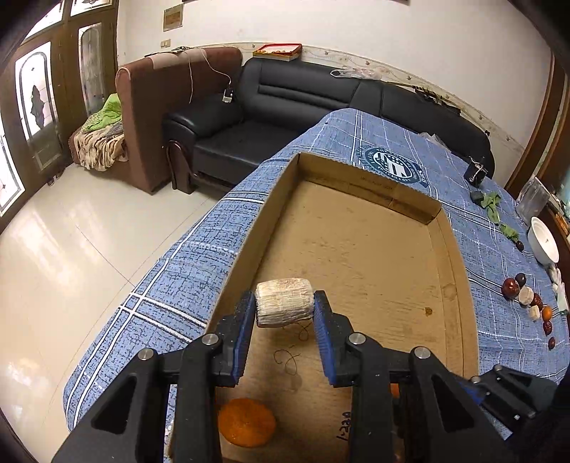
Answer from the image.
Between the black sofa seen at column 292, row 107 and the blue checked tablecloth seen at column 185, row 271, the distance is 52.1 inches.
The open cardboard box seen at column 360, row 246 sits 8.2 inches from the camera.
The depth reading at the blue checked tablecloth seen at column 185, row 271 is 6.6 inches.
